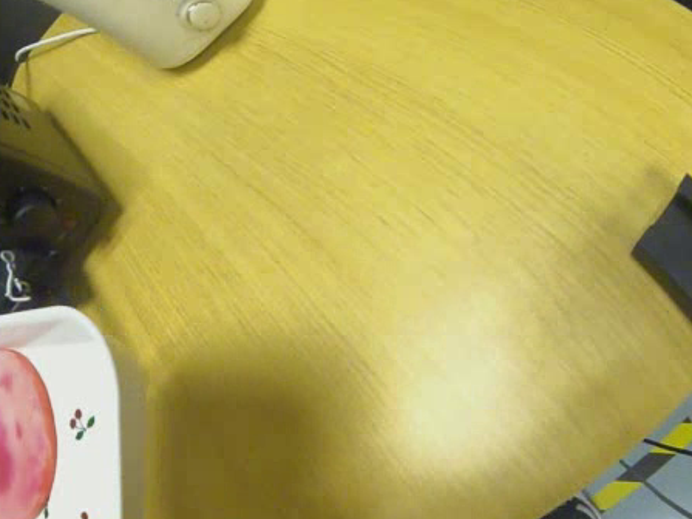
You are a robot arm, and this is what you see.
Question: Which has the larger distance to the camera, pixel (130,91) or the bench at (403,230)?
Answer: pixel (130,91)

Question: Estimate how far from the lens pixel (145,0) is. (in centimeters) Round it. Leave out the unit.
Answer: 31

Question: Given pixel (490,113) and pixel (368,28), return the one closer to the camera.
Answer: pixel (490,113)

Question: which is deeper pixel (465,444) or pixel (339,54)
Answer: pixel (339,54)

